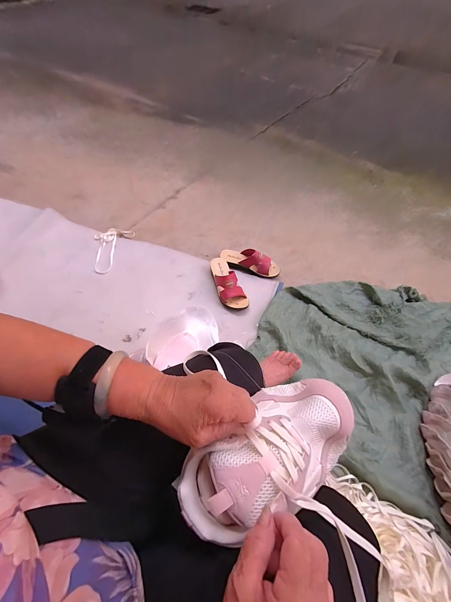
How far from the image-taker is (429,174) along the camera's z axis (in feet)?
5.105

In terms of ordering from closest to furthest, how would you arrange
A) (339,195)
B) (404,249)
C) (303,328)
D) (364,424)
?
(364,424) < (303,328) < (404,249) < (339,195)

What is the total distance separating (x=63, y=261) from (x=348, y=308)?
41.63 inches

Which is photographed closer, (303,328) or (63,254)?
(303,328)

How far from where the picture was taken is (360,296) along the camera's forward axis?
3.155ft

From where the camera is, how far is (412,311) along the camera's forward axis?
36.46 inches

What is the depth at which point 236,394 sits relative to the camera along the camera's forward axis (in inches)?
11.04

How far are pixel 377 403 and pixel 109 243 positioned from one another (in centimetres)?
107.8

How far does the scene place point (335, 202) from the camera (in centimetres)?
132.6

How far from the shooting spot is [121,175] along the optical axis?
1.379 metres

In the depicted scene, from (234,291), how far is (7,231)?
0.958 meters

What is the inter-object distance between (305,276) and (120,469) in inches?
35.12

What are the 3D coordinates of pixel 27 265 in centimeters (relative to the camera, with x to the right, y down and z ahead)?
(-73.1, -13.1, 100.3)

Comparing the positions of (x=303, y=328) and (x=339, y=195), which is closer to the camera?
(x=303, y=328)

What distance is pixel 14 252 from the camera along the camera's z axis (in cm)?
104.1

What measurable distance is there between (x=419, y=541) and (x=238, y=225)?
3.596ft

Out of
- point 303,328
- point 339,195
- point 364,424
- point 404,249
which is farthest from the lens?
point 339,195

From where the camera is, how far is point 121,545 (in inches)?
10.98

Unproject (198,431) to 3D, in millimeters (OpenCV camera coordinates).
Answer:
(-26, 124, 258)

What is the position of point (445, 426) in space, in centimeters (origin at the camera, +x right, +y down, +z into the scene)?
(54.3, 31.0, 67.0)

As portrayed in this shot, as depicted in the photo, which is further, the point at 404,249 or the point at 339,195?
the point at 339,195

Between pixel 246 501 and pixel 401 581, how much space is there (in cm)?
49.9

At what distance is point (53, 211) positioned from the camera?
3.780 ft
